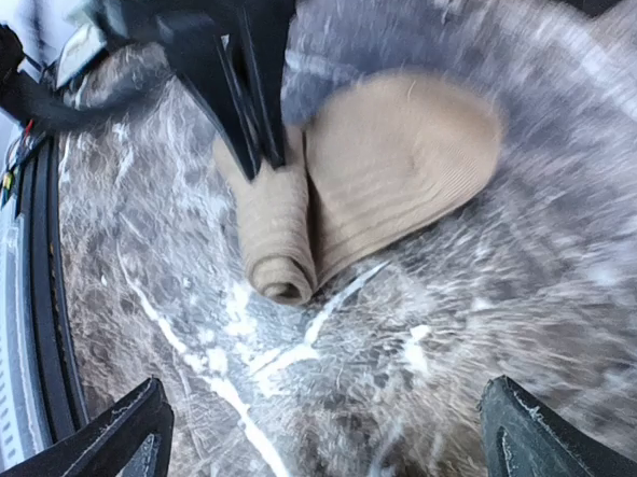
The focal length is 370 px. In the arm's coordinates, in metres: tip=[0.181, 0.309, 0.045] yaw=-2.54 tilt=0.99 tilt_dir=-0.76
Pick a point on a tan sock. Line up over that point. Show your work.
Tan sock: pixel (402, 145)
Going straight down, the gripper lands at: (358, 406)
Error right in the picture ~ 0.027 m
Error up in the picture ~ 0.100 m
Picture right, in the arm's axes = (cos(yaw), sin(yaw)) = (cos(-2.54), sin(-2.54)) = (-0.824, -0.566)
Picture up, in the arm's axes = (-sin(yaw), cos(yaw)) = (0.566, -0.824)
Move = error right * picture right + error up * picture up = 0.027 * (-0.824, -0.566) + 0.100 * (0.566, -0.824) = (0.034, -0.098) m
Target = tip + move = (0.181, 0.309) + (0.034, -0.098) = (0.215, 0.211) m
Distance to move = sqrt(0.034**2 + (-0.098)**2) = 0.104 m
Lined up already (within 0.02 m)? 0.104 >= 0.02, so no
